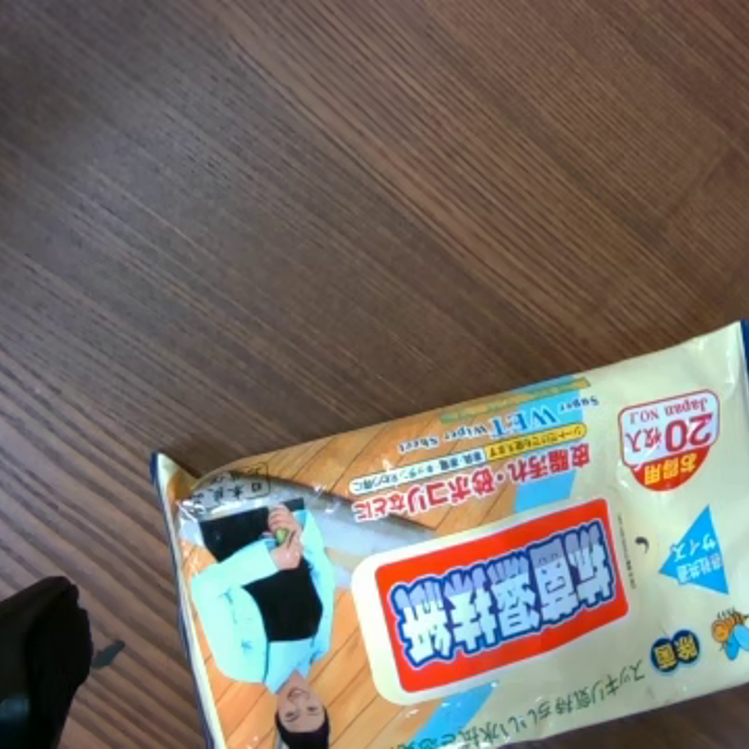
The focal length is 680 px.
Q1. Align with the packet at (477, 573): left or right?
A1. Right

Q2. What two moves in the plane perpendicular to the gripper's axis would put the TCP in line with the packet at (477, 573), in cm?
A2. Right by 1.7 cm and down by 7.8 cm

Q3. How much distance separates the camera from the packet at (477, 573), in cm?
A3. 21.4 cm

